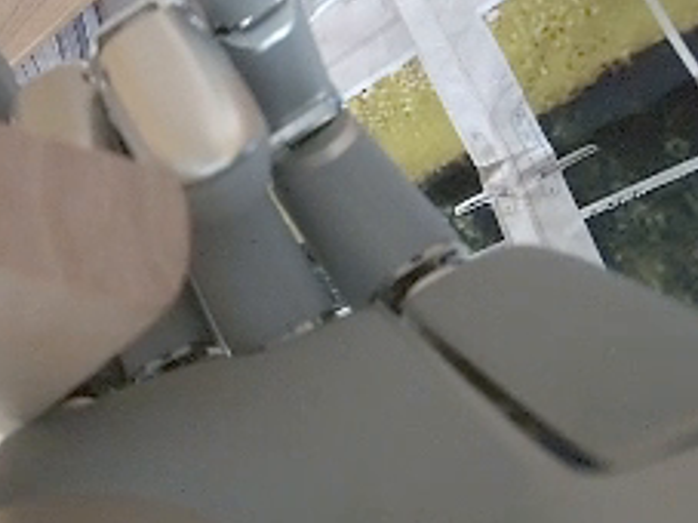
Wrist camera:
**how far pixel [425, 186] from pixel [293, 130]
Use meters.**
0.389 m

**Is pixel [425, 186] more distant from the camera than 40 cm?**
yes

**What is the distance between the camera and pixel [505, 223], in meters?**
0.469 m

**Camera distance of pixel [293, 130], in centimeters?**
11.0 cm

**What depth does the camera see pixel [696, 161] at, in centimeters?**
41.7 cm

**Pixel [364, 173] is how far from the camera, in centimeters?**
10.8 cm

